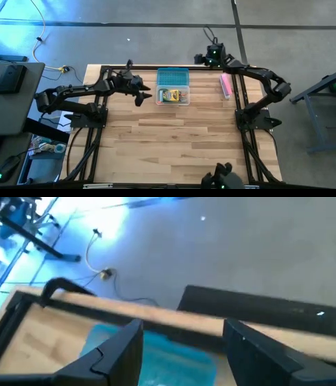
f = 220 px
For a straight-on approach to the lid near (161, 372), what lateral and vertical repositioning does the gripper need first? Report lengths in meters. Format: JSON Count right and up as positive. Answer: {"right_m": -0.015, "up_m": -0.151}
how far away is the lid near (161, 372) from the camera in this shot
Report lengths in meters. Format: JSON Answer: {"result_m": 0.296}
